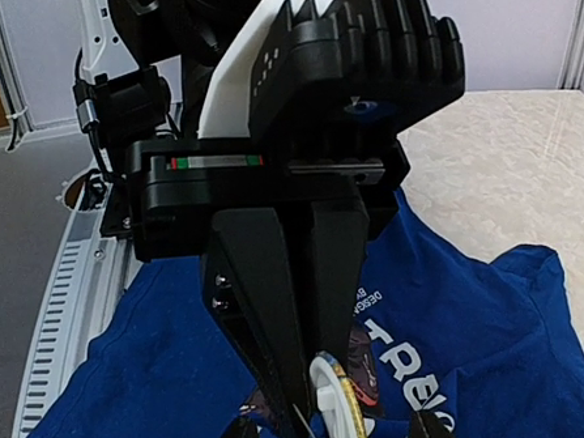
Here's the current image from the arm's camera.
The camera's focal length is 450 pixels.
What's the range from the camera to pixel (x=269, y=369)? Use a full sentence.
The picture puts pixel (x=269, y=369) at a depth of 5.1 in.
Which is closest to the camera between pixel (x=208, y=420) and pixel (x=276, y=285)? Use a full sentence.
Weighing pixel (x=208, y=420) against pixel (x=276, y=285) for camera distance, the nearer is pixel (x=276, y=285).
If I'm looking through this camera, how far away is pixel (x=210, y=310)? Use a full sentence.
From where the picture was taken, pixel (x=210, y=310) is about 6.4 in away.
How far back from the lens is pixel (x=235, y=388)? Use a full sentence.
The camera depth at pixel (x=235, y=388) is 12.1 in.
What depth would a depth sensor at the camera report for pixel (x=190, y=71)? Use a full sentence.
Pixel (x=190, y=71) is at a depth of 7.4 in.
